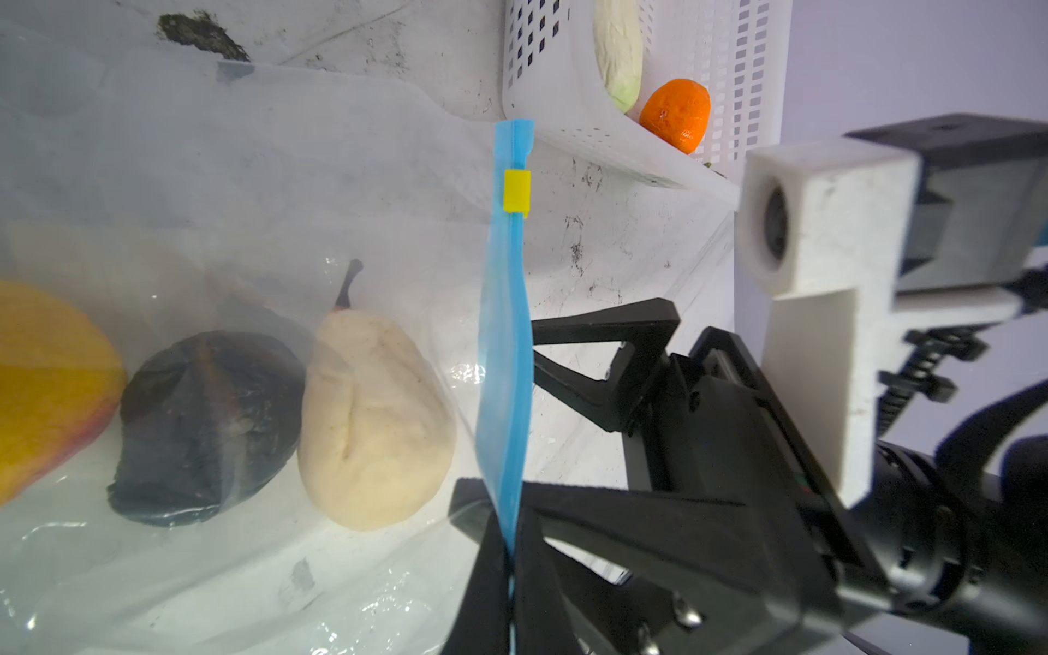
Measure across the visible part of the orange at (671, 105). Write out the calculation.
True size ≈ 5.4 cm
Opposite edges: (652, 93), (706, 127)
Size in the image = √((706 − 652)² + (127 − 93)²) = 64 px
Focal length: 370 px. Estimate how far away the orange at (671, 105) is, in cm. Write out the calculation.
Distance = focal length × true size / size in the image = 370 × 5.4 / 64 = 31.2 cm
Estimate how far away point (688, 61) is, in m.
0.35
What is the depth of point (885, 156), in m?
0.07
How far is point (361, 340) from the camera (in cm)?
14.7
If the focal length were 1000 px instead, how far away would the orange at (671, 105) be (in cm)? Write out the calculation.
Distance = focal length × true size / size in the image = 1000 × 5.4 / 64 = 84.4 cm
